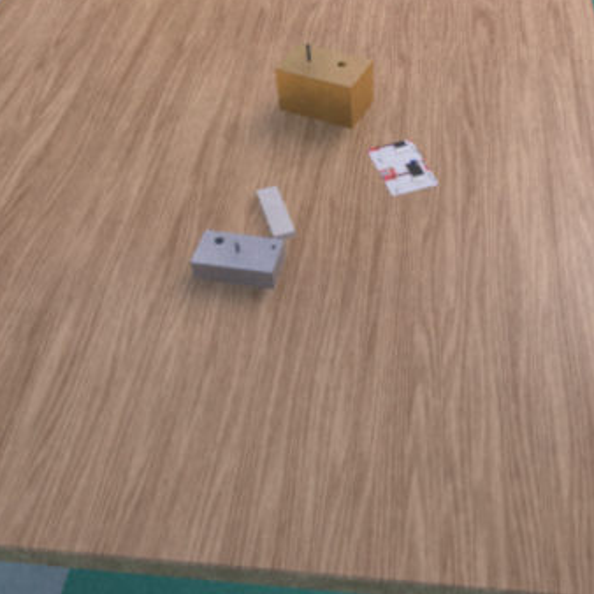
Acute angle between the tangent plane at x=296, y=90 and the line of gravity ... 0°
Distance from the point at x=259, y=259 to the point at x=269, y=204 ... 97 mm
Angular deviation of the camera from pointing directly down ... 41°
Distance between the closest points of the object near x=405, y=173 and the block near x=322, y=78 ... 43 mm
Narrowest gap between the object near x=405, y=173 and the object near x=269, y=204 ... 115 mm
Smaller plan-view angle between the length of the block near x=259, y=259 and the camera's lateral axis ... 14°
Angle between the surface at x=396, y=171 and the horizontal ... 0°
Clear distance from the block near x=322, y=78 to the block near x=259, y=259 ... 217 mm
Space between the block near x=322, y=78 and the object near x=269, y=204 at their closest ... 132 mm
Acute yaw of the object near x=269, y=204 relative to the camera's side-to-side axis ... 74°
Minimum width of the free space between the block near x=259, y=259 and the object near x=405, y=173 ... 140 mm
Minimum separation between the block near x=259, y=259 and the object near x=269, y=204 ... 17 mm
